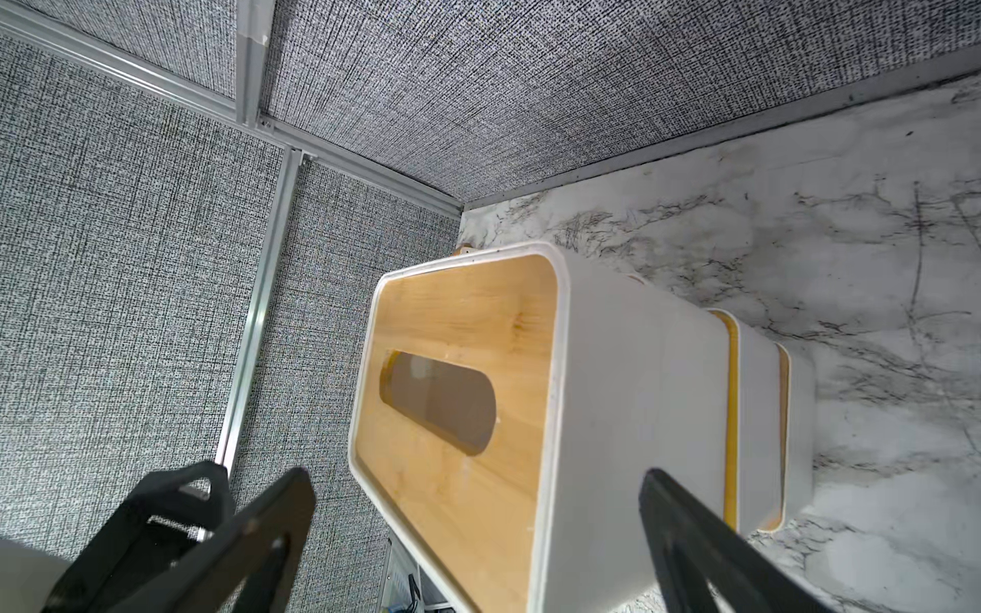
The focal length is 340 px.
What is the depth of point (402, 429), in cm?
18.5
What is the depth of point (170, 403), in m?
0.626
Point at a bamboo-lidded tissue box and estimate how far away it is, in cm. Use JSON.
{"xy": [543, 379], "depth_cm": 11.4}
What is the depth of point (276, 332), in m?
0.717
